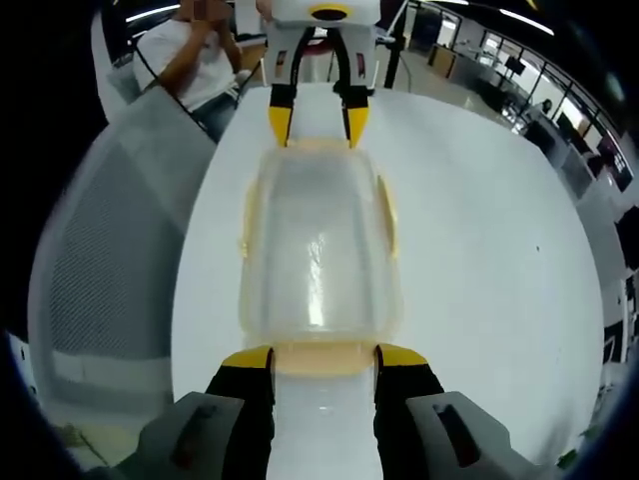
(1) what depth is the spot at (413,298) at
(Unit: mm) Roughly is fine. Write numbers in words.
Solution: two hundred thirteen millimetres
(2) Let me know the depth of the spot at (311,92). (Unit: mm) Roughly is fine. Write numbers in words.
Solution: four hundred eight millimetres
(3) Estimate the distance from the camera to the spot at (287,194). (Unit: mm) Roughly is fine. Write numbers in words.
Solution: two hundred eighteen millimetres
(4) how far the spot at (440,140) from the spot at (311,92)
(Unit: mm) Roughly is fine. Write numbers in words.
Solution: three hundred sixteen millimetres
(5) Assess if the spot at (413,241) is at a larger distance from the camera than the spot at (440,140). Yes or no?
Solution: no
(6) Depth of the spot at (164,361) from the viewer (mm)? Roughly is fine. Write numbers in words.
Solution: one hundred eighty-one millimetres
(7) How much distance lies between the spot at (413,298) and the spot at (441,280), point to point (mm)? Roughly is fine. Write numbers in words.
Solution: forty-six millimetres
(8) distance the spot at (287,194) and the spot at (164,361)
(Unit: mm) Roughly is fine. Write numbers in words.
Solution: two hundred sixty-one millimetres
